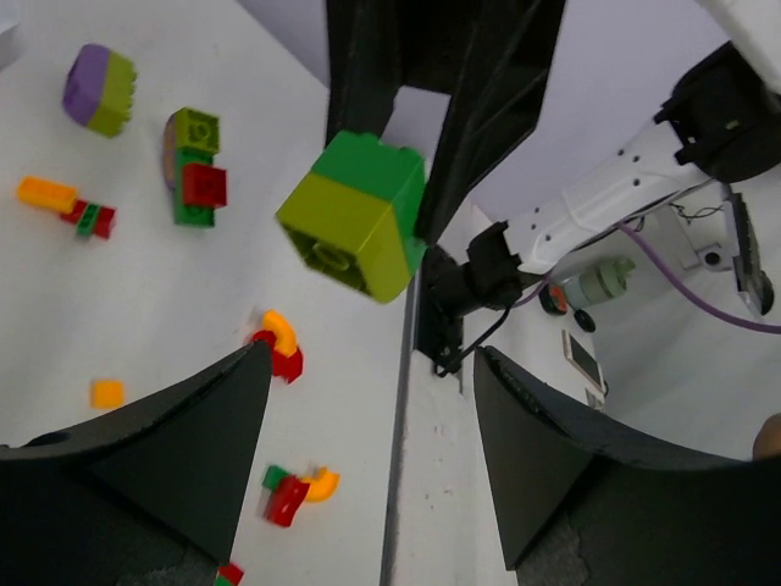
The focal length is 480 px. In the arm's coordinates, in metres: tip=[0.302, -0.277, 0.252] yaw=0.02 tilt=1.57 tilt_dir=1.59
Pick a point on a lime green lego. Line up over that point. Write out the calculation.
Lime green lego: pixel (343, 231)
Where the gripper would land: (104, 505)
Offset right in the image ~ -0.028 m, after correcting for the viewing angle (in raw pixels, the point is right of the landing spot)
Offset up in the image ~ 0.022 m
Image right, in the arm's axes = (cos(yaw), sin(yaw)) = (cos(0.02), sin(0.02)) = (1.000, 0.020)
Image up, in the arm's axes = (-sin(yaw), cos(yaw)) = (-0.020, 1.000)
Move = offset right * image right + offset up * image up = -0.028 * (1.000, 0.020) + 0.022 * (-0.020, 1.000) = (-0.028, 0.021) m
Target = tip + move = (0.302, -0.277) + (-0.028, 0.021) = (0.274, -0.256) m
Length of the move = sqrt((-0.028)**2 + 0.021**2) = 0.035 m
Lined up to begin with (within 0.02 m)? 0.035 >= 0.02, so no
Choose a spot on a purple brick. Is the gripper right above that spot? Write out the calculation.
Purple brick: pixel (82, 97)
Where the gripper would land: (104, 505)
Offset right in the image ~ -0.129 m
Offset up in the image ~ 0.257 m
Image right, in the arm's axes = (cos(yaw), sin(yaw)) = (cos(0.02), sin(0.02)) = (1.000, 0.020)
Image up, in the arm's axes = (-sin(yaw), cos(yaw)) = (-0.020, 1.000)
Move = offset right * image right + offset up * image up = -0.129 * (1.000, 0.020) + 0.257 * (-0.020, 1.000) = (-0.134, 0.254) m
Target = tip + move = (0.302, -0.277) + (-0.134, 0.254) = (0.168, -0.023) m
Length of the move = sqrt((-0.134)**2 + 0.254**2) = 0.287 m
Lined up (within 0.02 m)? 0.287 >= 0.02, so no
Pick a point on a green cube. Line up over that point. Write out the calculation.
Green cube: pixel (197, 127)
Where the gripper would land: (104, 505)
Offset right in the image ~ -0.052 m, after correcting for the viewing angle (in raw pixels, the point is right of the landing spot)
Offset up in the image ~ 0.285 m
Image right, in the arm's axes = (cos(yaw), sin(yaw)) = (cos(0.02), sin(0.02)) = (1.000, 0.020)
Image up, in the arm's axes = (-sin(yaw), cos(yaw)) = (-0.020, 1.000)
Move = offset right * image right + offset up * image up = -0.052 * (1.000, 0.020) + 0.285 * (-0.020, 1.000) = (-0.058, 0.284) m
Target = tip + move = (0.302, -0.277) + (-0.058, 0.284) = (0.244, 0.007) m
Length of the move = sqrt((-0.058)**2 + 0.284**2) = 0.290 m
Lined up to begin with (within 0.02 m)? 0.290 >= 0.02, so no
